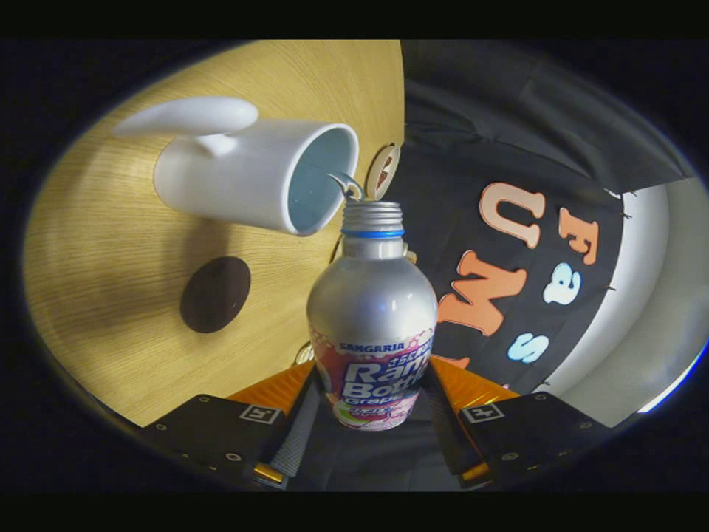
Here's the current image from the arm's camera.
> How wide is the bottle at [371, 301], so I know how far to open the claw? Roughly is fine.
Roughly 6 centimetres.
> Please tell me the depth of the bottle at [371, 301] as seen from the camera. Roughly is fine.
Roughly 9 centimetres.
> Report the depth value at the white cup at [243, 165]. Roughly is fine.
Roughly 8 centimetres.
